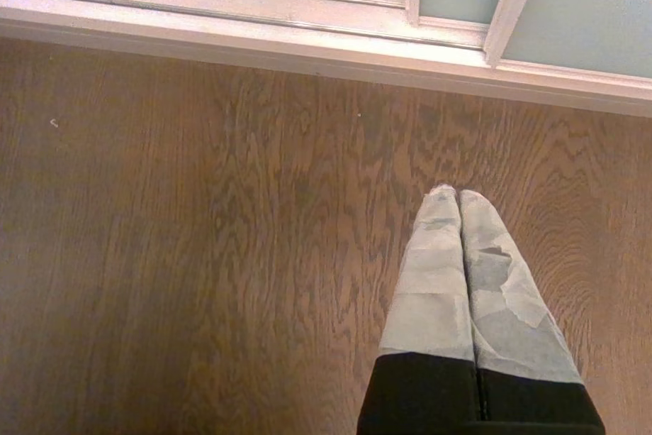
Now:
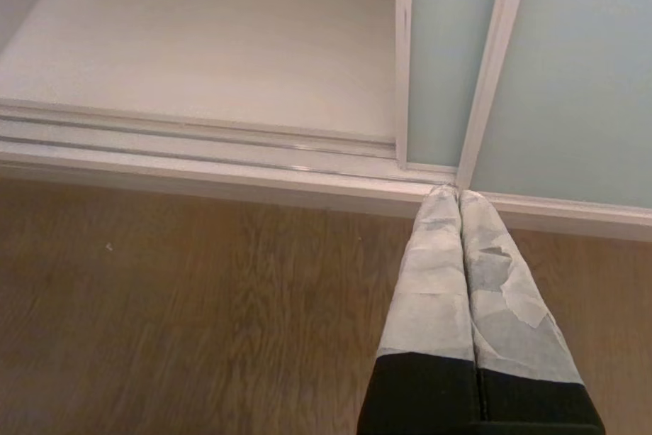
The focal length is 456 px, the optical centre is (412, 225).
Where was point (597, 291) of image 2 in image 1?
[645, 187]
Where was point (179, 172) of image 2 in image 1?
[121, 24]
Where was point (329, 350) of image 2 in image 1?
[325, 252]
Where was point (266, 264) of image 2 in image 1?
[247, 147]
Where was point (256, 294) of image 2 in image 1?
[238, 183]
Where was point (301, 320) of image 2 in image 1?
[292, 216]
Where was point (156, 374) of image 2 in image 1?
[135, 274]
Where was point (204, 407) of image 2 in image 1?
[192, 310]
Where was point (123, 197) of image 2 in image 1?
[60, 55]
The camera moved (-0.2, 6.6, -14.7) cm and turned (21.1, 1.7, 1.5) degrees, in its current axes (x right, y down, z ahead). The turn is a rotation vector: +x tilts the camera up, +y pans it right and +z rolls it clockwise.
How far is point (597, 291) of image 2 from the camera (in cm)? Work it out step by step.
Match in image 1: (645, 187)
Lens distortion: small
Corrected for the turn = (645, 187) rotated by (-21.1, -1.7, -1.5) degrees = (637, 352)
Parallax in y = 352 − 291 = 61 px
Pixels from centre = 352 − 225 = 127 px
Depth = (focal length × move down − pixels from centre × move ahead) ÷ parallax = (456 × 6.6 − 127 × (-14.7)) ÷ 61 = (3009.6 − (-1866.9)) ÷ 61 = 4876.5 ÷ 61 = 79.9 cm
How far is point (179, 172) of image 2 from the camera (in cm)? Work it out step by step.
Match in image 1: (121, 24)
Lens distortion: small
Corrected for the turn = (121, 24) rotated by (-21.1, -1.7, -1.5) degrees = (124, 209)
Parallax in x = 124 − 179 = -55 px
Pixels from centre = 124 − 412 = -288 px
Depth = (focal length × move right − pixels from centre × move ahead) ÷ parallax = (456 × (-0.2) − (-288) × (-14.7)) ÷ (-55) = (-91.2 − 4233.6) ÷ (-55) = -4324.8 ÷ (-55) = 78.6 cm
